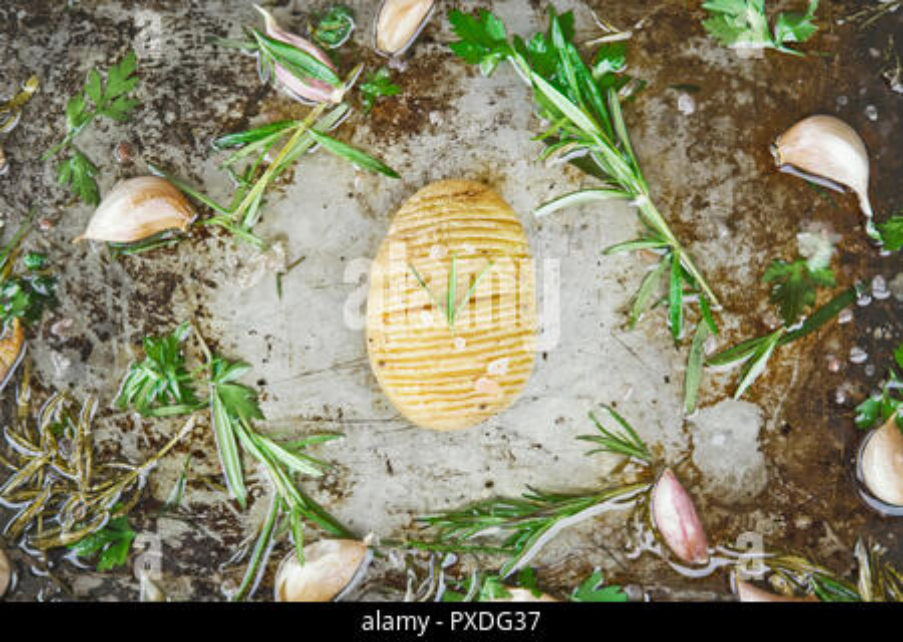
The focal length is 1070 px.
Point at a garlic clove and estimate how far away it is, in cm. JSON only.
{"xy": [139, 211], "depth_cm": 29.2}
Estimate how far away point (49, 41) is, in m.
0.301
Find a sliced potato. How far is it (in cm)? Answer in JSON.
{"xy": [482, 319], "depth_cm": 28.2}
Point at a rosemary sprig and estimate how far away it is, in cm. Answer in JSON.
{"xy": [594, 147], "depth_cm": 28.4}
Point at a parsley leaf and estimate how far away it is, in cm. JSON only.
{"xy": [89, 111], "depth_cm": 29.9}
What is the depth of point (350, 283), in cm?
29.9
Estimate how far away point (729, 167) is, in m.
0.297
